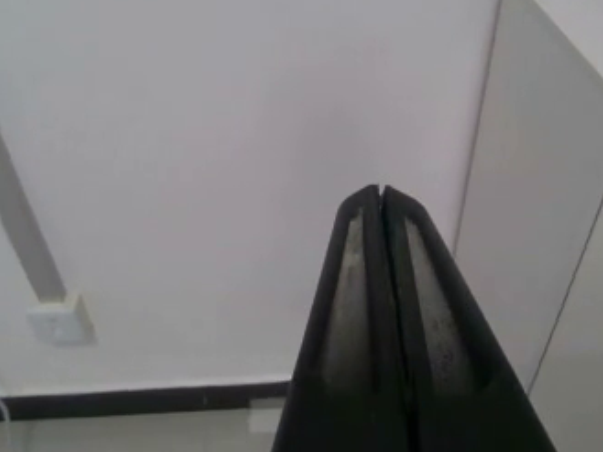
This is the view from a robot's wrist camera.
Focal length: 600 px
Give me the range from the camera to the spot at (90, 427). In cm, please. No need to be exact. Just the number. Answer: 106
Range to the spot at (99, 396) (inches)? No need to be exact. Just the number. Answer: 41
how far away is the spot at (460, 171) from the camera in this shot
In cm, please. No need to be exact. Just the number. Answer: 75
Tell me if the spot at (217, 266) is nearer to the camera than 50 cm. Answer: no
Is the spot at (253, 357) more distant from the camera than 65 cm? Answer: yes
